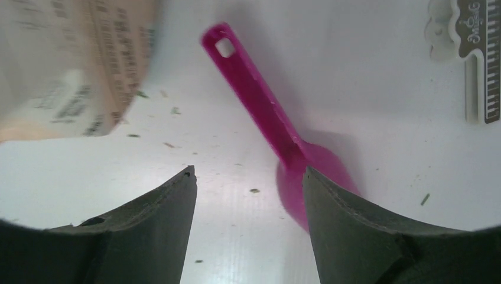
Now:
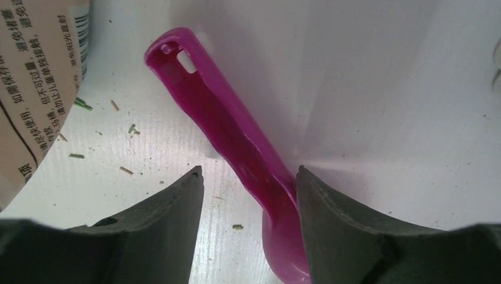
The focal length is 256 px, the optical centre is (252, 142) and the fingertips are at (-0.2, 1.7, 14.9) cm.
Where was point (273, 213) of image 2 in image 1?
[286, 161]
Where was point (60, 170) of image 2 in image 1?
[120, 149]
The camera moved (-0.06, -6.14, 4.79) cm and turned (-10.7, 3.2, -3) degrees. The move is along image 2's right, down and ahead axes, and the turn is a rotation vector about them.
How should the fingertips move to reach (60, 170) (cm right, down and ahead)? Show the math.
In image 1: (120, 149)
Lens distortion: small
Without the rotation = (120, 149) rotated by (10.7, -3.2, 3) degrees = (100, 93)
Parallax in y = 93 − 170 = -77 px
Pixels from centre = 93 − 142 = -49 px
Depth = (focal length × move down − pixels from centre × move ahead) / parallax = (256 × (-6.14) − (-49) × 4.79) / (-77) = (-1571.84 − (-234.71)) / (-77) = -1337.13 / (-77) = 17.4 cm
Right of the camera ≈ -13.3 cm
Down from the camera ≈ 1.9 cm
From the fingertips = (right, down, depth) − fingertips = (-13.3, 1.9, 17.4) − (-0.2, 1.7, 14.9) = (-13.1, 0.2, 2.5) cm
Between the fingers? no
